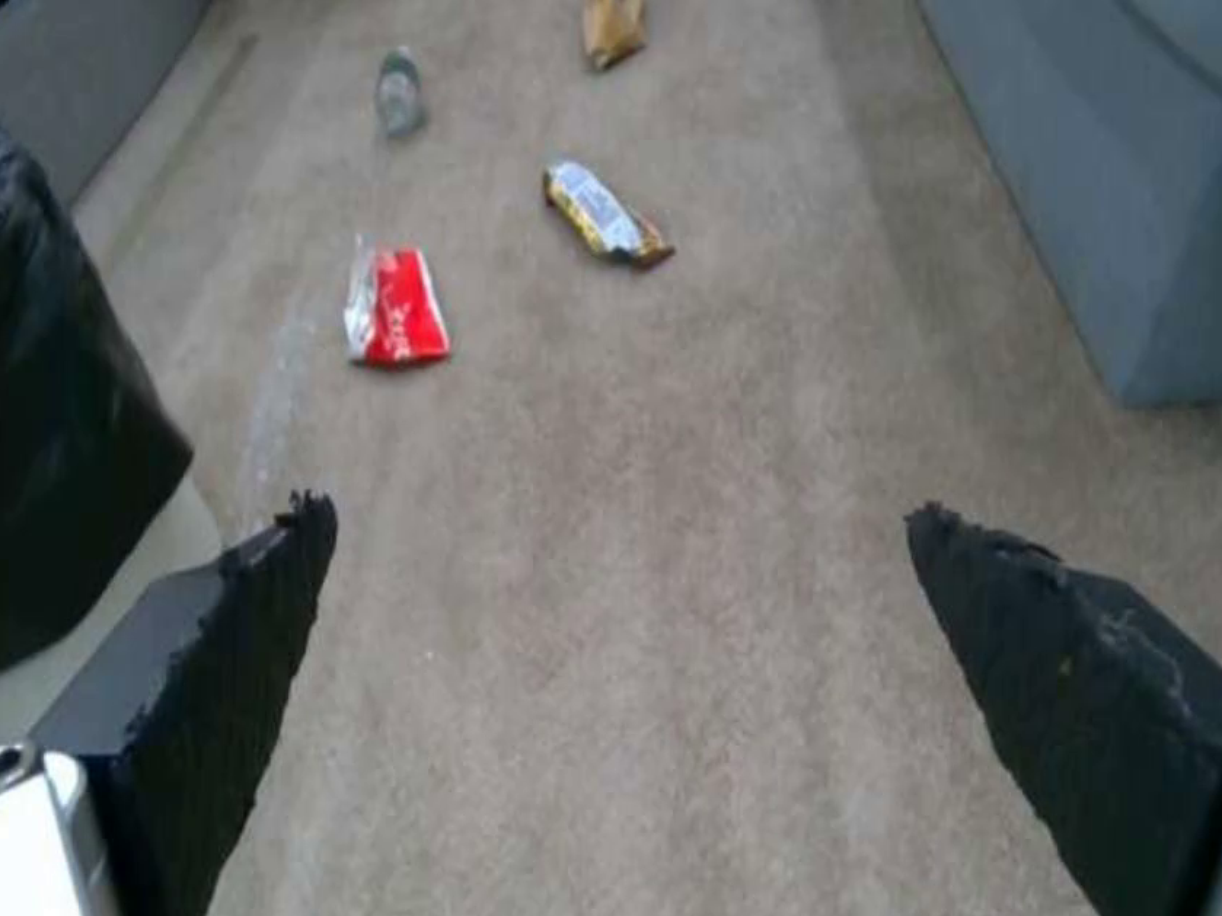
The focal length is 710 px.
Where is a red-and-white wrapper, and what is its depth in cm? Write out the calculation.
Position in the image: (395, 325)
Edge pixels: (346, 309), (435, 297)
Apparent size = √((435 − 346)² + (309 − 297)²) = 90 px
True size ≈ 10.0 cm
Depth = focal length × true size / apparent size = 710 × 10.0 / 90 = 78.9 cm
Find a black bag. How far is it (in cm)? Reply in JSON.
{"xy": [26, 453], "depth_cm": 40.5}
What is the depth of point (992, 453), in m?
0.525
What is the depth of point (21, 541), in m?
0.413
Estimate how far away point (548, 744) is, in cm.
47.2
